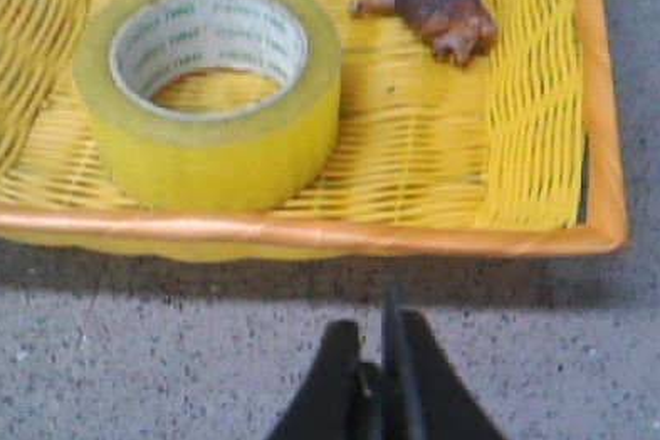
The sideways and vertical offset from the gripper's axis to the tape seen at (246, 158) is 5.0 cm left and 4.4 cm down.
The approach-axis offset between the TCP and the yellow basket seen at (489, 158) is 25.5 cm.
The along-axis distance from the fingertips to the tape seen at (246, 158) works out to 20.5 cm.
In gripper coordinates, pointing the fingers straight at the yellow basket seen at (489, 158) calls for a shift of 5.3 cm right and 6.3 cm down.
